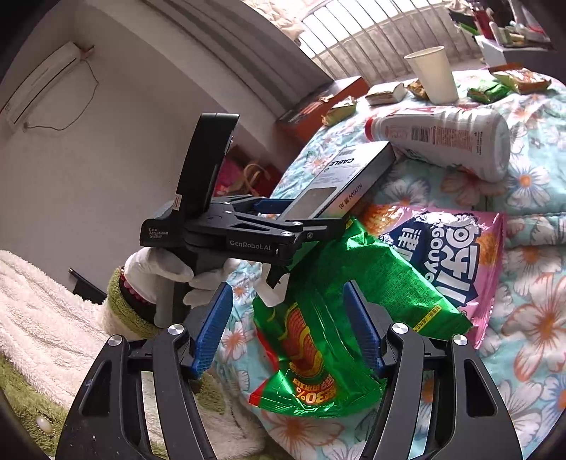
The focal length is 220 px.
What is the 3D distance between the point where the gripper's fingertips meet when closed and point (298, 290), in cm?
5.5

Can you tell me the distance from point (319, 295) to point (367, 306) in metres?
0.079

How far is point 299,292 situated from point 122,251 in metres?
1.543

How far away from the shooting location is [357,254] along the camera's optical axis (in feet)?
0.505

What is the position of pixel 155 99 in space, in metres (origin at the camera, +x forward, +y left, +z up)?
(1.059, 0.919, 0.914)

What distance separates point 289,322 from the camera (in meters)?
0.176

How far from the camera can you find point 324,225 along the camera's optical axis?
0.526 feet

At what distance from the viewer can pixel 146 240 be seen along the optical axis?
13.0 centimetres

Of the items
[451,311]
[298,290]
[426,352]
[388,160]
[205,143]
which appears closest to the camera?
[426,352]

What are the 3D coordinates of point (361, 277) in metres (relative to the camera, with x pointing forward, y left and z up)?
(0.145, -0.051, -0.032)

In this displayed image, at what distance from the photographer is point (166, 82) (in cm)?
93.9

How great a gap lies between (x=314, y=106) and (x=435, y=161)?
93.3 centimetres

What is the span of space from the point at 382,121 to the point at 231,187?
3.800 ft

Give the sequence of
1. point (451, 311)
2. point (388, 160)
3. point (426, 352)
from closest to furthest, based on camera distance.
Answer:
point (426, 352) → point (451, 311) → point (388, 160)

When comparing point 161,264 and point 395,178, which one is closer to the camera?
point 161,264

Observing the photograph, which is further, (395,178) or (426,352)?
(395,178)

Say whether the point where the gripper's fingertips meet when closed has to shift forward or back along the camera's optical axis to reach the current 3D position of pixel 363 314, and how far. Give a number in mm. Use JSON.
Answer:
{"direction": "back", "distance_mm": 45}

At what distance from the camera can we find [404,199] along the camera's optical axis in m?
0.190

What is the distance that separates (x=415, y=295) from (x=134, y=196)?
164.4 cm

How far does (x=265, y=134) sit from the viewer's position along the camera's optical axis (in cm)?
125.0

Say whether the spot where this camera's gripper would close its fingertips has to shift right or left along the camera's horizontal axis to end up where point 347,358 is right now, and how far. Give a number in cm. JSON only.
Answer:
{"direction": "right", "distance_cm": 3.7}

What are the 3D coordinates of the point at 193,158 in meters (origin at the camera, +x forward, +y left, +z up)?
(0.128, 0.064, 0.049)

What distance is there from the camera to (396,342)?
66 mm

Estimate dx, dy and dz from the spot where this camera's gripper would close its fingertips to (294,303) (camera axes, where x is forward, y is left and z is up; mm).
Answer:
(50, -3, -24)

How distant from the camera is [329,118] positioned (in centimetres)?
41.7

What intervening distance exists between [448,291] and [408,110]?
18.8 cm

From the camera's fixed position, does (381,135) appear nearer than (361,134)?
Yes
